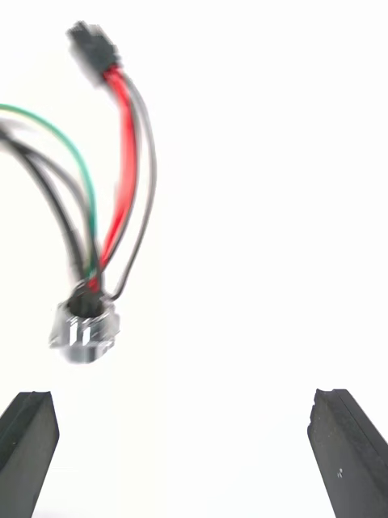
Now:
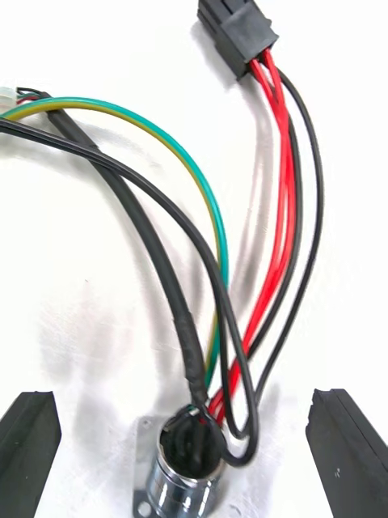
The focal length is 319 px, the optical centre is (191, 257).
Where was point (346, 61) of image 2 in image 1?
[171, 69]
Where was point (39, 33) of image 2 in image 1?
out of view
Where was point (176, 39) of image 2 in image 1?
[55, 55]
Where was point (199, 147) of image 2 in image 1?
[78, 130]
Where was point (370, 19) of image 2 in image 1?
[184, 41]
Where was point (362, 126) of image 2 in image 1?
[185, 113]
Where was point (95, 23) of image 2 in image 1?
out of view
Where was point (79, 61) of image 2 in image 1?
out of view
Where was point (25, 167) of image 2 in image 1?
out of view
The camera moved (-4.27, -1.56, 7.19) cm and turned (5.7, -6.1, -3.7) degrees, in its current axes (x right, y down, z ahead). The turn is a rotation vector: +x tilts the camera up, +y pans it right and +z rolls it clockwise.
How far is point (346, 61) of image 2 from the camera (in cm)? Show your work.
Match in image 1: (171, 69)
Lens distortion: too large to triangulate
Depth ≈ 11.6 cm
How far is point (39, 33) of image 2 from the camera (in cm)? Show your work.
Match in image 1: out of view, so can't triangulate
Depth ≈ 11.7 cm
